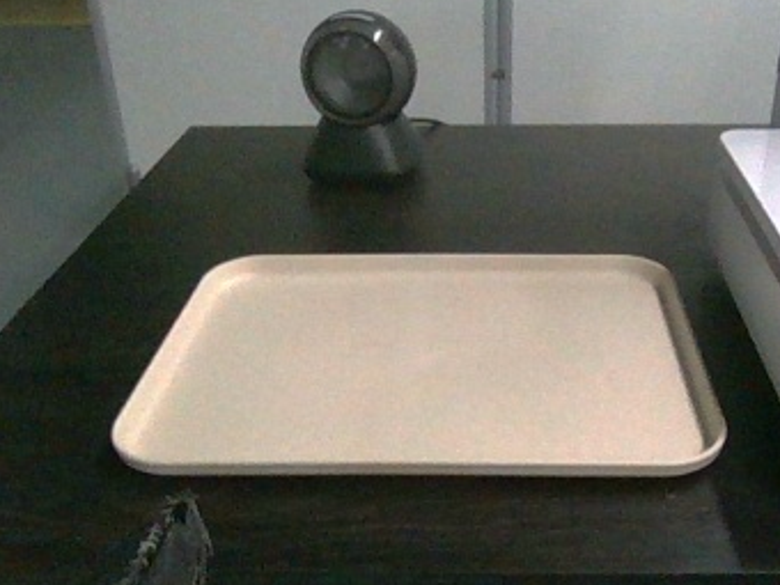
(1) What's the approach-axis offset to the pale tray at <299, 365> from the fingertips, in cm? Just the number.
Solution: 36.2
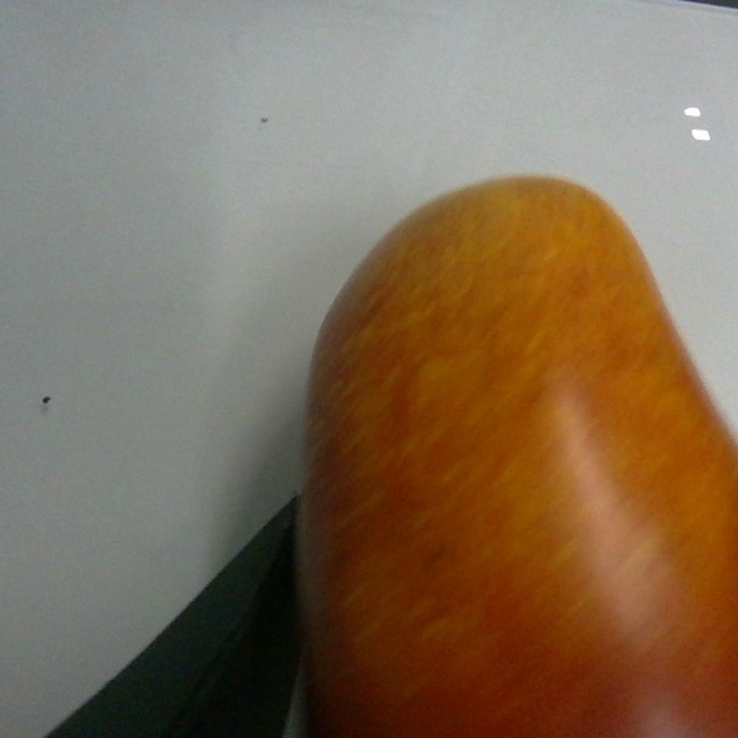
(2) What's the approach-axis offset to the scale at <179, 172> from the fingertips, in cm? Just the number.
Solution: 7.1
